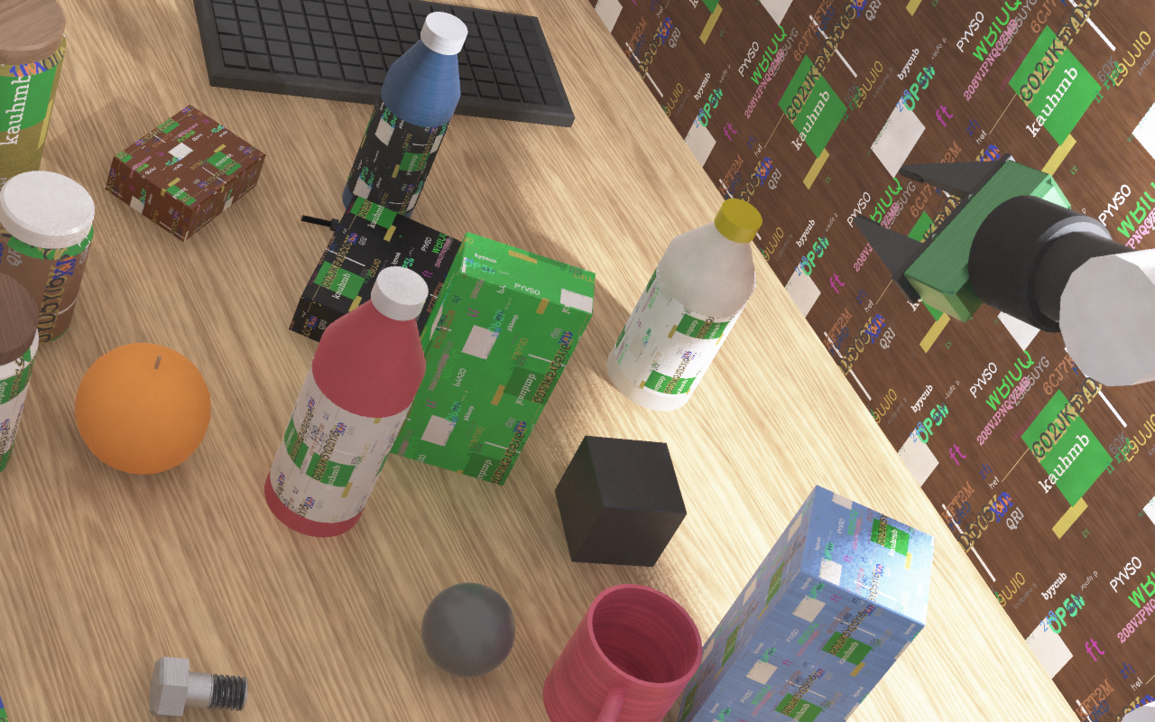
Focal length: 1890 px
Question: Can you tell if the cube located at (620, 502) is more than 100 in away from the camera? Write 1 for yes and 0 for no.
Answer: 0

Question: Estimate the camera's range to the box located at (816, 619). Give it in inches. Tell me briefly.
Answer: Maybe 41.6 in.

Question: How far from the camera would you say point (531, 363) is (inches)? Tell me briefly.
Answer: 46.4 in or so.

